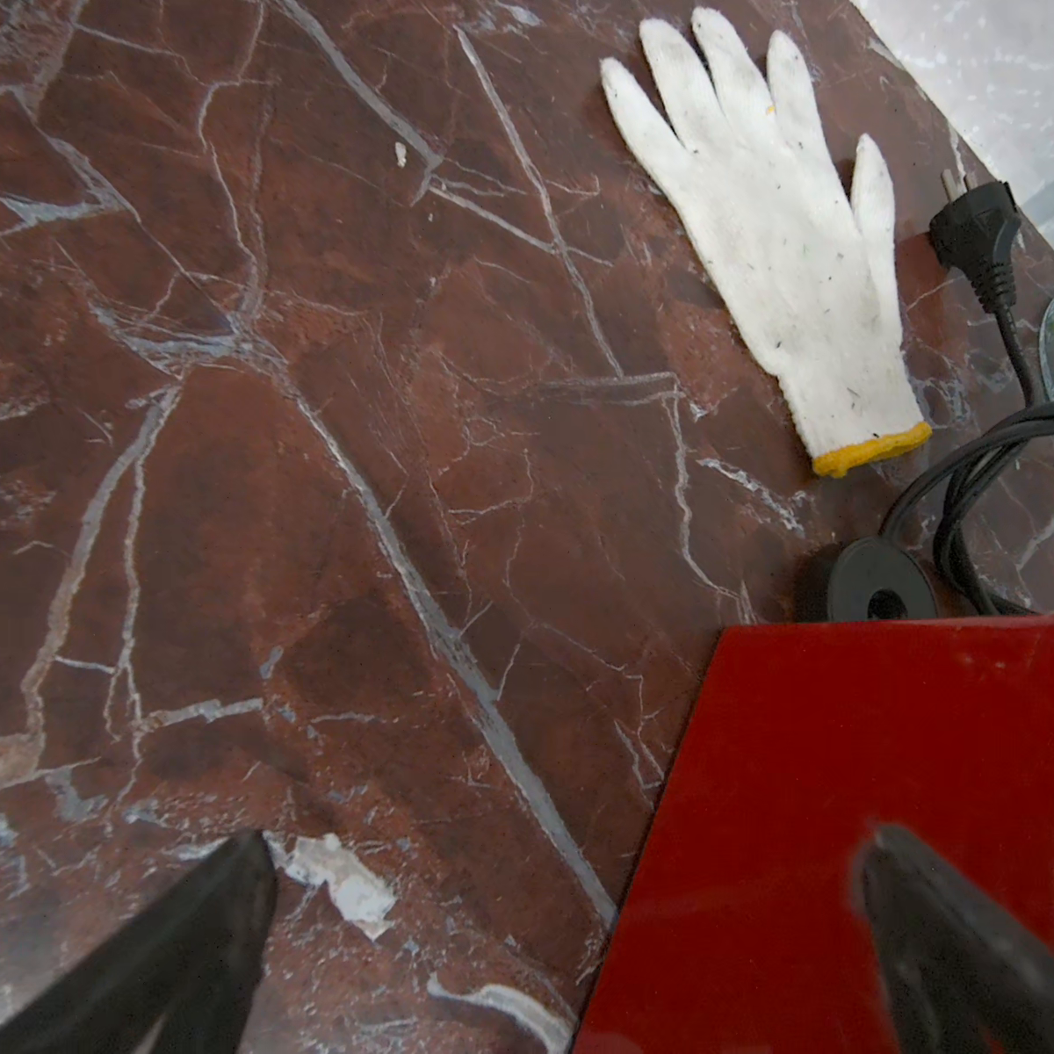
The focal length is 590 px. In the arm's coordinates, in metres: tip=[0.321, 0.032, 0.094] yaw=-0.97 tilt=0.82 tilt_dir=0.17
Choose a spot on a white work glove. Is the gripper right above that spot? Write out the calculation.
White work glove: pixel (776, 247)
Going straight down, the gripper lands at: (447, 785)
Offset right in the image ≈ 0.129 m
Offset up in the image ≈ 0.197 m
Image right, in the arm's axes = (cos(yaw), sin(yaw)) = (cos(-0.97), sin(-0.97)) = (0.565, -0.825)
Image up, in the arm's axes = (-sin(yaw), cos(yaw)) = (0.825, 0.565)
Move = offset right * image right + offset up * image up = 0.129 * (0.565, -0.825) + 0.197 * (0.825, 0.565) = (0.235, 0.005) m
New position = tip + move = (0.321, 0.032) + (0.235, 0.005) = (0.556, 0.037) m
Distance to move = sqrt(0.235^2 + 0.005^2) = 0.235 m
Lined up (within 0.02 m)? 0.235 >= 0.02, so no
